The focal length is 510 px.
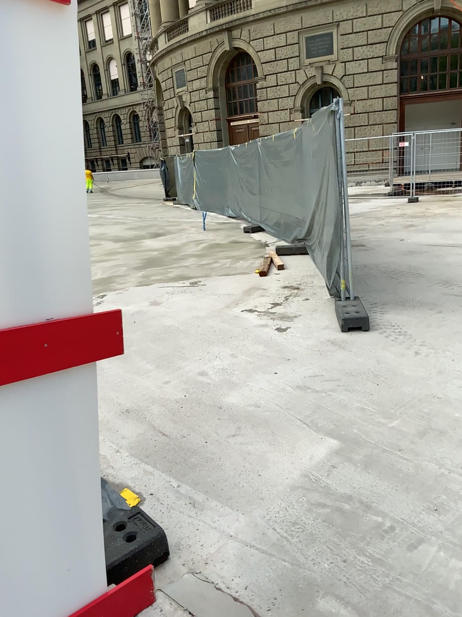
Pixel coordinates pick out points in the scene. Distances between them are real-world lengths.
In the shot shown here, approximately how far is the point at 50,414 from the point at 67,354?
0.61 feet

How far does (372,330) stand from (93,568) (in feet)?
11.1

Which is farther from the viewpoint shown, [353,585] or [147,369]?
[147,369]

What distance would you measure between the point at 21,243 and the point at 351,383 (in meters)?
2.74

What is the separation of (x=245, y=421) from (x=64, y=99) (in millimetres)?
2270

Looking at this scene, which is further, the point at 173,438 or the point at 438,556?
the point at 173,438

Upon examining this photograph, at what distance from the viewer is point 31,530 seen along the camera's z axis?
1.51 meters

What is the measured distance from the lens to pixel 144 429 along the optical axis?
3180 millimetres

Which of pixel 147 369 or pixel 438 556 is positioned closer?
pixel 438 556

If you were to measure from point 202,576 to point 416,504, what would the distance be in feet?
3.37

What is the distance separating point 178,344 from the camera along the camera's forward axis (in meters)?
4.53

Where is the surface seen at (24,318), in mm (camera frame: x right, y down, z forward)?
(-565, 31, 1393)

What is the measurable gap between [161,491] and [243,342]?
209cm

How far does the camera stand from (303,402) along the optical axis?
11.1 ft

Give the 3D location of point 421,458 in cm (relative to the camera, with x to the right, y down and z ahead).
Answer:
(99, 79, 268)

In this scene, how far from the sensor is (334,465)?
2672 millimetres

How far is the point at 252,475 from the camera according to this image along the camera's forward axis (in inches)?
104

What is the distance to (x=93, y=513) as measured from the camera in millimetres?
1667

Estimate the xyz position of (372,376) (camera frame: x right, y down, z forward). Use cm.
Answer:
(101, 50, 369)

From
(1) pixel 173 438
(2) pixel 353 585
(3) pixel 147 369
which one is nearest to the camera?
(2) pixel 353 585

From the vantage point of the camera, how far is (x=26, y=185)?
1.34 meters

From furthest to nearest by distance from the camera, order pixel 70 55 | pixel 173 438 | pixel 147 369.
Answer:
pixel 147 369, pixel 173 438, pixel 70 55

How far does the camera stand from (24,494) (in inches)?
58.0
